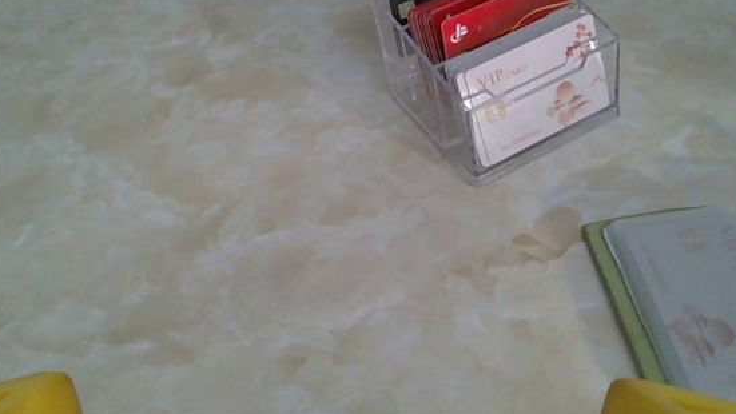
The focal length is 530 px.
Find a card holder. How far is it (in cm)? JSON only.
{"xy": [490, 120], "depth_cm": 28.4}
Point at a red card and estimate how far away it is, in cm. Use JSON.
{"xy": [528, 3], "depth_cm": 28.7}
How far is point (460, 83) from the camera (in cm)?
27.4
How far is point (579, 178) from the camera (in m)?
0.292
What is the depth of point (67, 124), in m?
0.372
